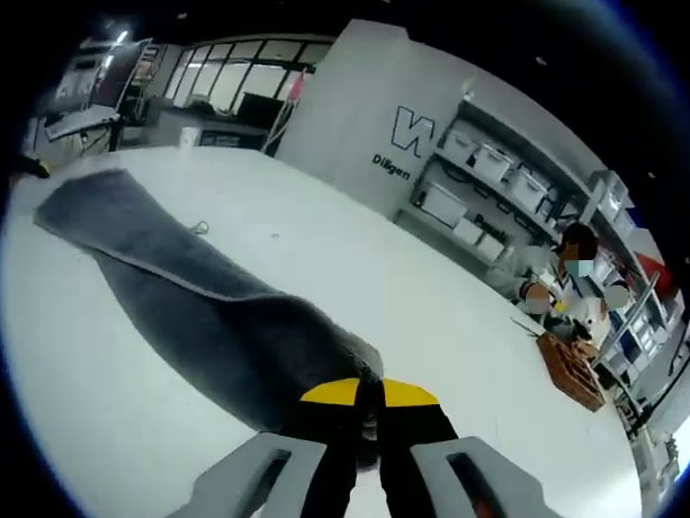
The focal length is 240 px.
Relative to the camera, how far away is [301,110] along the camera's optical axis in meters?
2.446

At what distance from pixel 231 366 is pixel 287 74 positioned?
4.298m

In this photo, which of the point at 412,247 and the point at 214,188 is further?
the point at 412,247

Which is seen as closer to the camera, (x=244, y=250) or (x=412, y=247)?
(x=244, y=250)

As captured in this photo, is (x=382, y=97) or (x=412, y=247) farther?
(x=382, y=97)

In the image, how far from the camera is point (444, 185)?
89.92 inches

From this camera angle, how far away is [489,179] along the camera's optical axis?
5.134 feet

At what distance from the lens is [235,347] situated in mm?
198

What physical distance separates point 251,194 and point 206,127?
193.5 centimetres

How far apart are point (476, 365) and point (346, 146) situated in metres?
2.626

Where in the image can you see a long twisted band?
[181,277]

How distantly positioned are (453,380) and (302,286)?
10.90 inches

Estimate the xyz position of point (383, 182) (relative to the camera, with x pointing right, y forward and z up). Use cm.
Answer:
(41.3, 252.0, 84.3)

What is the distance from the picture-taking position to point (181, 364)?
6.48 inches

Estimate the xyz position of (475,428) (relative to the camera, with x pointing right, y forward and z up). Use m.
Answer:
(0.177, 0.230, -0.234)

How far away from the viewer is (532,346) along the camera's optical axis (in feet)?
1.824

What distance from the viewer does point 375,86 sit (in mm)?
2174

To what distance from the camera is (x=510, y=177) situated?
5.246ft
